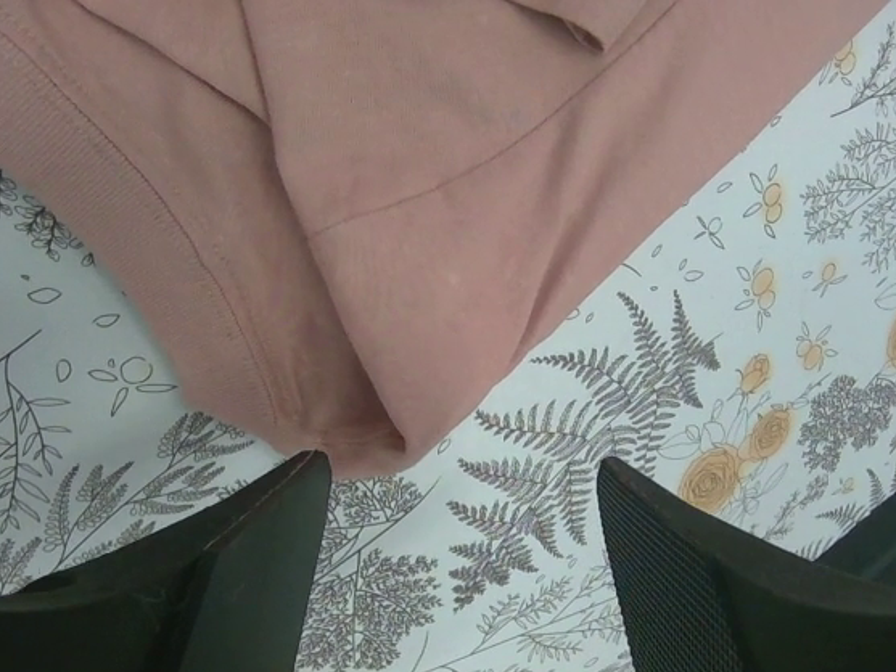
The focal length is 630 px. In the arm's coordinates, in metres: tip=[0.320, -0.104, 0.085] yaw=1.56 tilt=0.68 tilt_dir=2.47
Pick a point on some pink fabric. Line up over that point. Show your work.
Pink fabric: at (349, 201)
Spot straight below the gripper: (404, 415)
Error right in the image ≈ -0.006 m
Error up in the image ≈ 0.057 m
Image right, in the arm's axes = (cos(yaw), sin(yaw)) = (cos(1.56), sin(1.56)) = (0.011, 1.000)
Image up, in the arm's axes = (-sin(yaw), cos(yaw)) = (-1.000, 0.011)
Move = error right × image right + error up × image up = -0.006 × (0.011, 1.000) + 0.057 × (-1.000, 0.011) = (-0.057, -0.005) m
Target = tip + move = (0.320, -0.104) + (-0.057, -0.005) = (0.263, -0.109) m
Distance to move = √((-0.057)² + (-0.005)²) = 0.057 m
Lined up before the move (within 0.02 m)? 0.057 ≥ 0.02, so no
